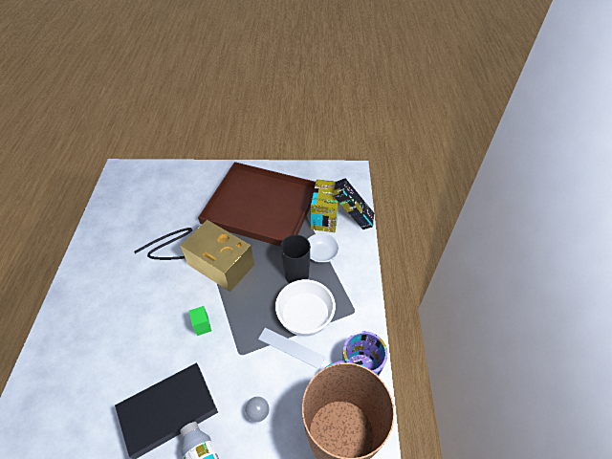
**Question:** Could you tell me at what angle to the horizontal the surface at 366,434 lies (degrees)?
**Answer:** 0°.

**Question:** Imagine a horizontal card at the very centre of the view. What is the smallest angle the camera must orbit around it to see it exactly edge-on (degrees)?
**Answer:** 52°.

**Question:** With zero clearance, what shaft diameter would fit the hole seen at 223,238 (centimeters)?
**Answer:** 2.4 cm.

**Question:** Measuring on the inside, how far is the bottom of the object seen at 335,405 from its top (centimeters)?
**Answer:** 16.3 cm.

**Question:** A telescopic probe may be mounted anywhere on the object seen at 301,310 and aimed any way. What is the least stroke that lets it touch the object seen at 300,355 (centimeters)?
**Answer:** 1.4 cm.

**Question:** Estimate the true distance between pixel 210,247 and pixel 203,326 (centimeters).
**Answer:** 16.7 cm.

